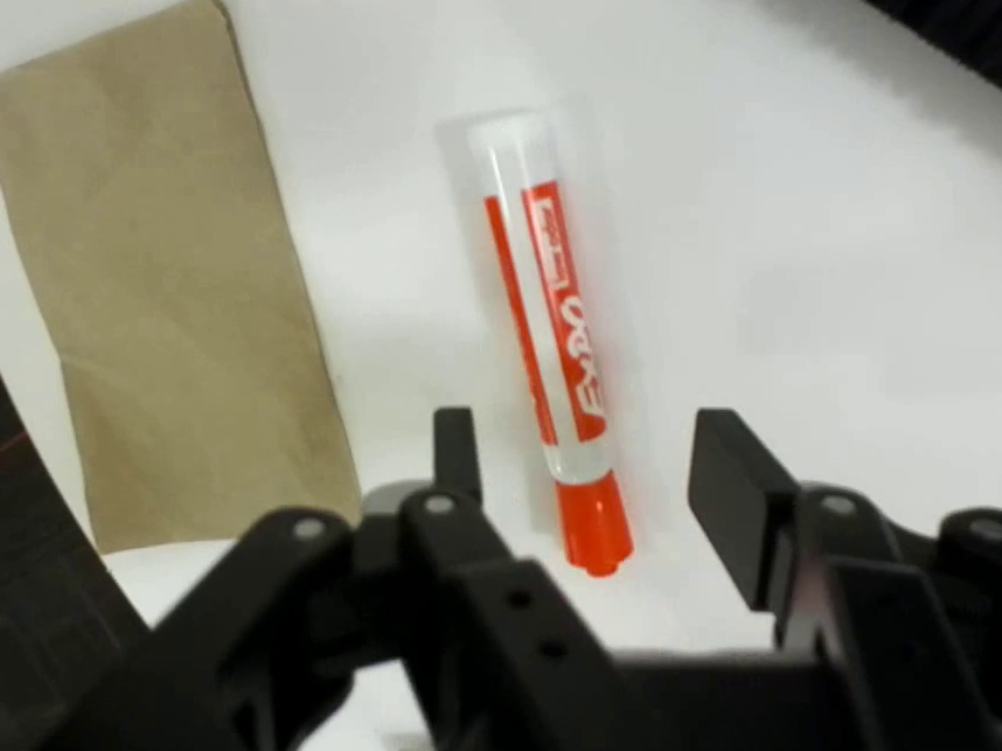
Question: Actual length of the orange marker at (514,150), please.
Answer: Approx. 11.7 cm

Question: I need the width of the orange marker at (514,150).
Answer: Approx. 1.6 cm

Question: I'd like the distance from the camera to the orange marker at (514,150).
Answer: Approx. 20.2 cm

